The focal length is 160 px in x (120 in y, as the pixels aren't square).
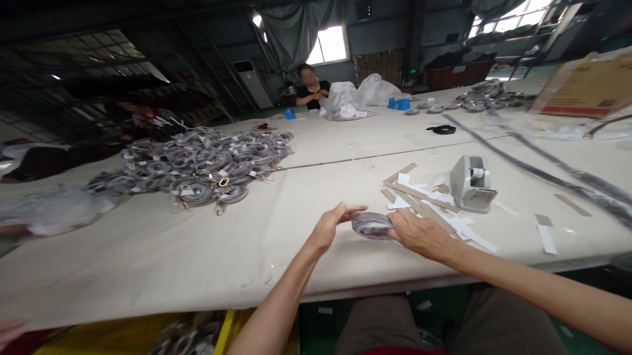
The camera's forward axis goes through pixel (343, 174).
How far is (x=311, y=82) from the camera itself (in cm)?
168.1

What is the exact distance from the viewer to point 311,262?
0.264 m

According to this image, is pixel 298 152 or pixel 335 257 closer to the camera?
pixel 335 257

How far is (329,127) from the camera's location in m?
1.163

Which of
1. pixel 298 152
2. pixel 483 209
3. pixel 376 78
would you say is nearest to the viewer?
pixel 483 209

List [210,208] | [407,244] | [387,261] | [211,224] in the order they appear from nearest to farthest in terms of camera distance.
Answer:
[407,244] < [387,261] < [211,224] < [210,208]

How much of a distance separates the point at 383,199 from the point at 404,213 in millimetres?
203

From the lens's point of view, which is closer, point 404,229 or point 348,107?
point 404,229

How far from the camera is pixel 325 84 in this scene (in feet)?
5.913

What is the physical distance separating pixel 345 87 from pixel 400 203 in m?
1.208

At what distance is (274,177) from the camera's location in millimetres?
689

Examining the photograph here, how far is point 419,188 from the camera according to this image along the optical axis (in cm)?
51.4

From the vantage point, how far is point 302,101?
5.540 ft

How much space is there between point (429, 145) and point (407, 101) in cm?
75.3

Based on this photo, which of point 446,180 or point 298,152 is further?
point 298,152

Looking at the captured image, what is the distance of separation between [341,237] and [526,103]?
55.69 inches

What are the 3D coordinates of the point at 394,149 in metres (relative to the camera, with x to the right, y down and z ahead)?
(0.243, -0.159, 0.758)

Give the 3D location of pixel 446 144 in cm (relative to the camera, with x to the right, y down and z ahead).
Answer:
(47.3, -18.2, 72.9)

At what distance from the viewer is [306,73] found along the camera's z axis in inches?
60.03

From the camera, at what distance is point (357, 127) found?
1.066m

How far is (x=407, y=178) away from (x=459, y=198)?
0.559 feet

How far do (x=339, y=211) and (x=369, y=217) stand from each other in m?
0.058

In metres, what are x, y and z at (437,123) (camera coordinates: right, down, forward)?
(0.560, -0.410, 0.946)
